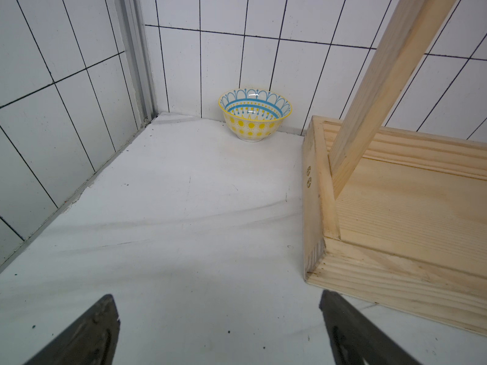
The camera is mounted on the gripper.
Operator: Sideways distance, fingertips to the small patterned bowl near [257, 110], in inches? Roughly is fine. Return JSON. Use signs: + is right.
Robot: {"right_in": 3}
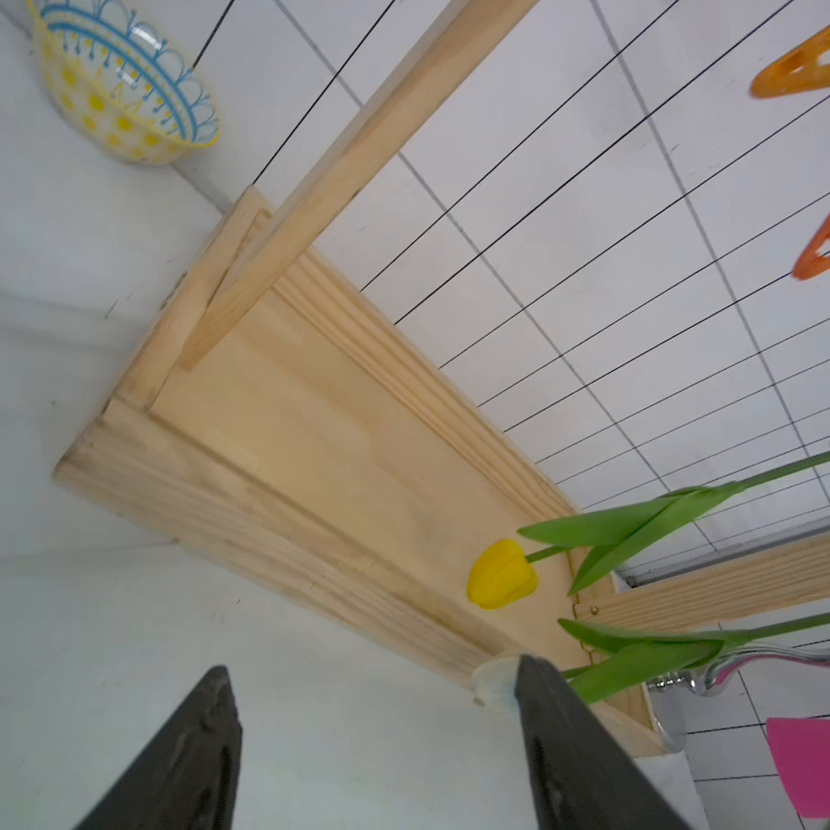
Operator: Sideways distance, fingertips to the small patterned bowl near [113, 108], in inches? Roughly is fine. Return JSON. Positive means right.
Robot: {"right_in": -6}
